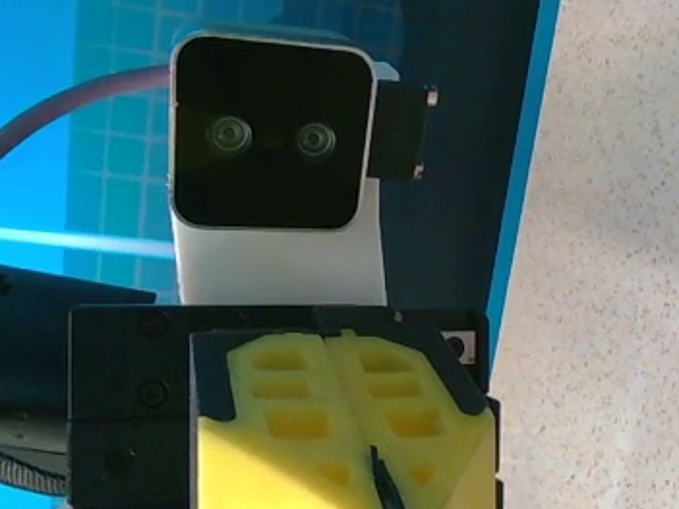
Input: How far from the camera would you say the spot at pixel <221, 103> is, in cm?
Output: approximately 16.6 cm
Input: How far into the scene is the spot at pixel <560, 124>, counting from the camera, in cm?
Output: approximately 60.9 cm
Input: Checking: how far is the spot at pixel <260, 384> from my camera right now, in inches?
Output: approximately 5.3 in
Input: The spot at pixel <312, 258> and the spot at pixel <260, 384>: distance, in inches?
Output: approximately 2.2 in
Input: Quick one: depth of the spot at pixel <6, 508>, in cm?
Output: approximately 69.4 cm
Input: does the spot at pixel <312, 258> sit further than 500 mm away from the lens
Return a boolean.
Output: false
